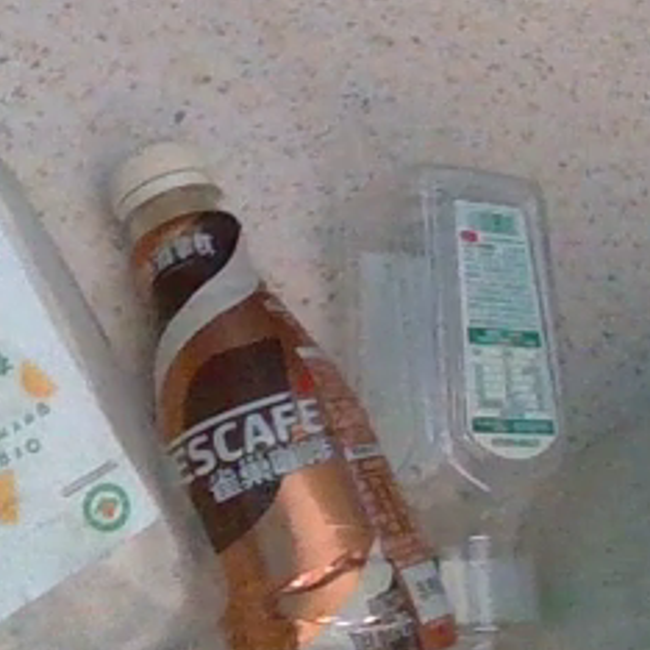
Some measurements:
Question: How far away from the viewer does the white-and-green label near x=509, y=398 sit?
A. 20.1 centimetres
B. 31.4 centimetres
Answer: B. 31.4 centimetres

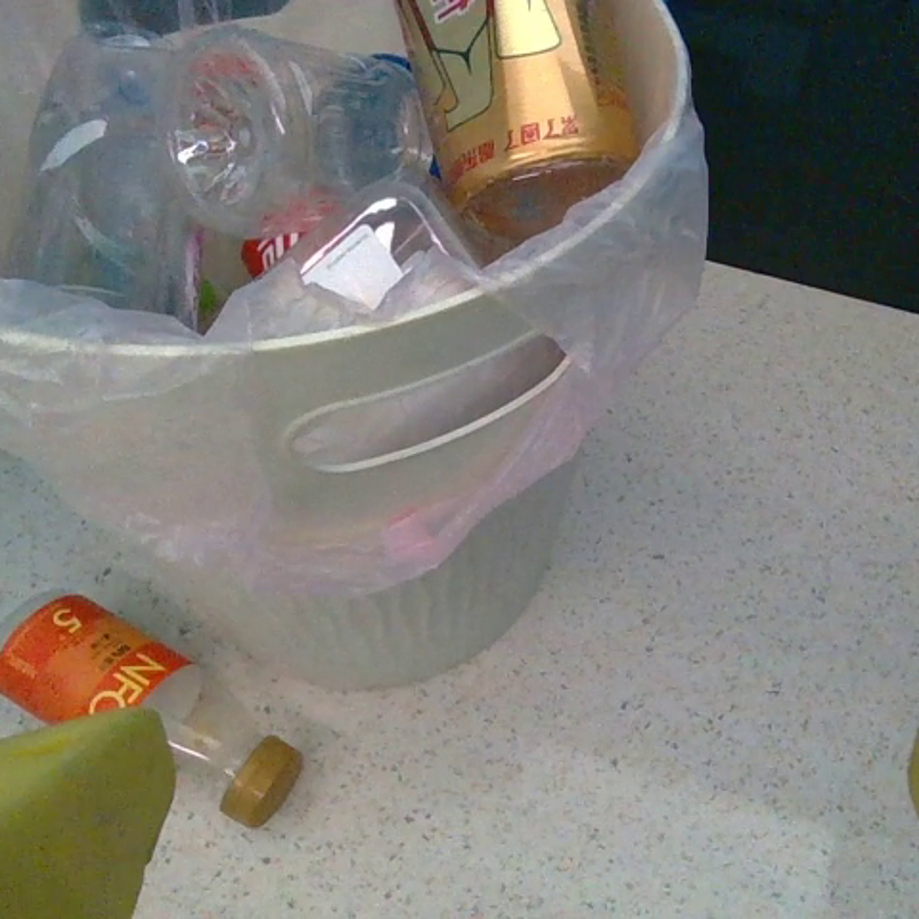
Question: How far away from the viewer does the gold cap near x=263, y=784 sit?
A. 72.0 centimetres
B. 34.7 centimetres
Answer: B. 34.7 centimetres

